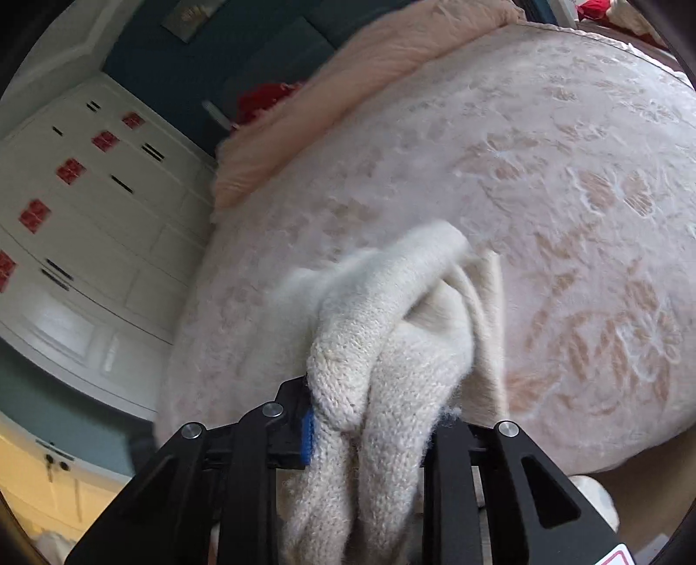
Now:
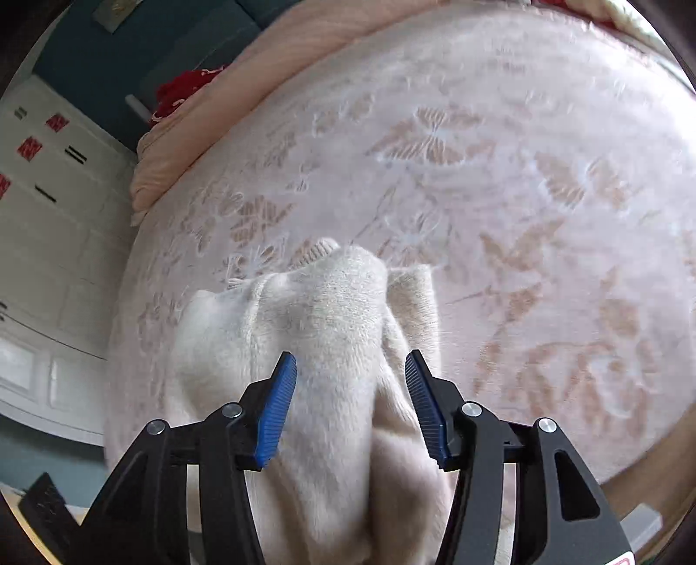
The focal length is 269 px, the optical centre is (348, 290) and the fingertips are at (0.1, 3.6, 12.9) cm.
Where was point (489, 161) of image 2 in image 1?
[543, 176]
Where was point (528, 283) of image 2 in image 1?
[569, 268]
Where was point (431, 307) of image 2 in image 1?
[497, 281]
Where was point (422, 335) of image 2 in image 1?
[491, 300]
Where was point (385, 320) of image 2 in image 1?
[463, 286]
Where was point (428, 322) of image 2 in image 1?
[496, 291]
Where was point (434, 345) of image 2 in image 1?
[500, 308]
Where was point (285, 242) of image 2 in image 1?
[379, 237]
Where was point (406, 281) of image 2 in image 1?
[479, 263]
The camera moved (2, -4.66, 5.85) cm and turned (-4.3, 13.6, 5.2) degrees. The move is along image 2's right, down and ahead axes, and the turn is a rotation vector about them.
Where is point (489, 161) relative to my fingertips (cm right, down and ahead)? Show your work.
Match in image 1: (543, 176)
Lens distortion: too large to triangulate
Estimated depth: about 22.0 cm
Right of the camera: about 14.2 cm
Down from the camera: about -13.0 cm
Offset = (right, down, depth) - fingertips = (14.2, -13.0, 22.0) - (0.1, 3.6, 12.9) = (14.1, -16.6, 9.1) cm
Between the fingers? no
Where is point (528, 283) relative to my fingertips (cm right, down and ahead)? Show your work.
Match in image 1: (569, 268)
Lens distortion: too large to triangulate
Estimated depth: about 16.4 cm
Right of the camera: about 13.1 cm
Down from the camera: about -0.5 cm
Offset = (right, down, depth) - fingertips = (13.1, -0.5, 16.4) - (0.1, 3.6, 12.9) = (13.0, -4.1, 3.5) cm
Between the fingers? no
